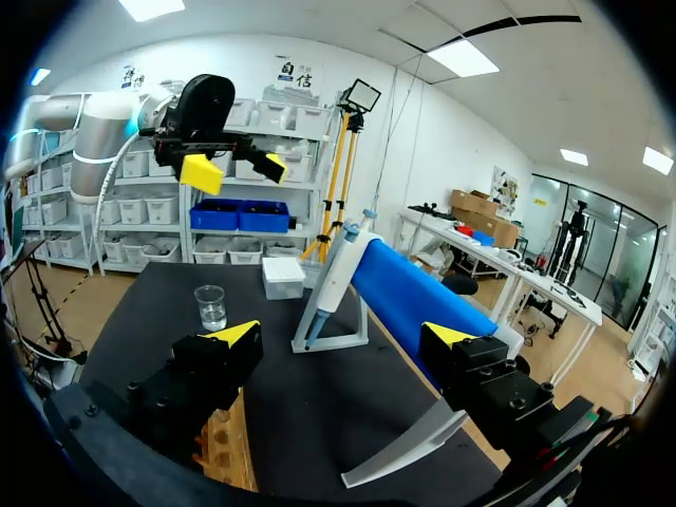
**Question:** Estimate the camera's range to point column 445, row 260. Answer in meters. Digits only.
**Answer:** 2.682

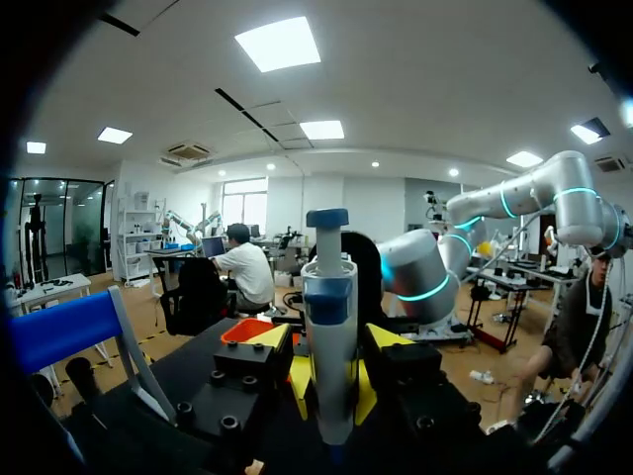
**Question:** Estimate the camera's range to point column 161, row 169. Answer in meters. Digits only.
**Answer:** 3.606

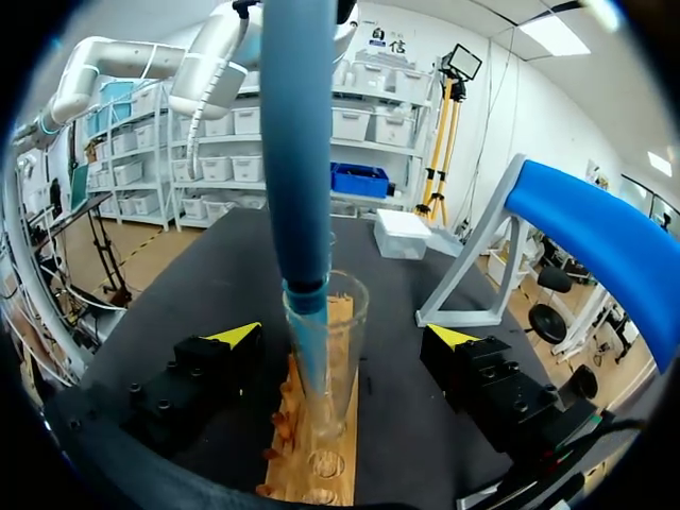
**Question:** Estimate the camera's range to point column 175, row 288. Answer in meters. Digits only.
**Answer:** 0.307

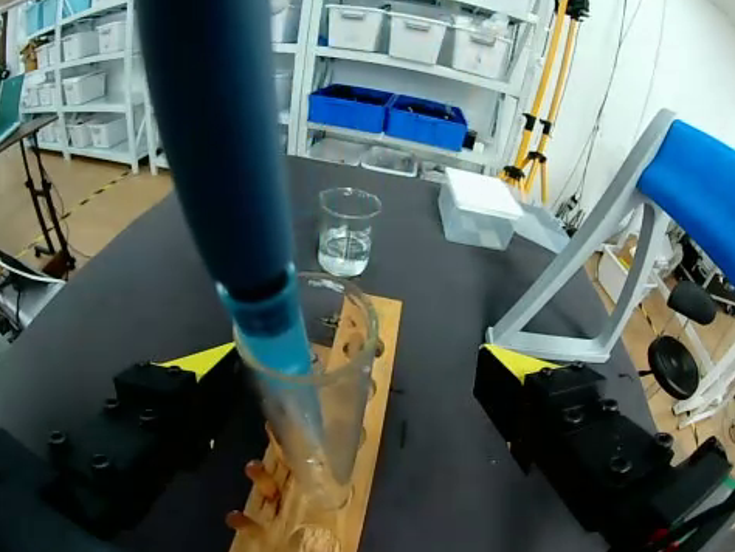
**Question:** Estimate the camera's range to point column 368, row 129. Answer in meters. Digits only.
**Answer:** 1.596

